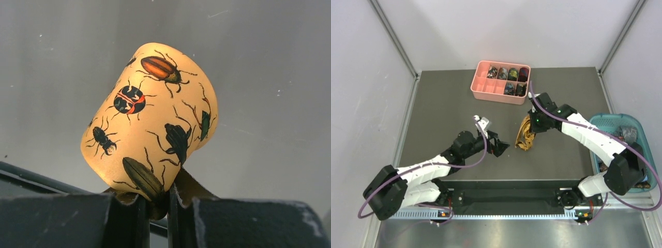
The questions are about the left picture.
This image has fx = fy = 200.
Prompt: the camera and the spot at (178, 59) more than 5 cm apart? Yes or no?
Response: Yes.

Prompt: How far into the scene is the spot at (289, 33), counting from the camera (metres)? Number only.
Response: 0.216

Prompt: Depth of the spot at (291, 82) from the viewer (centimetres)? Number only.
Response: 23.2

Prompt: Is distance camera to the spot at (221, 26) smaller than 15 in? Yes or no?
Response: Yes.

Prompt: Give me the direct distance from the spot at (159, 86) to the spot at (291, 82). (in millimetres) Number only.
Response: 206

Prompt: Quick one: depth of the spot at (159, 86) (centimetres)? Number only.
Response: 9.4

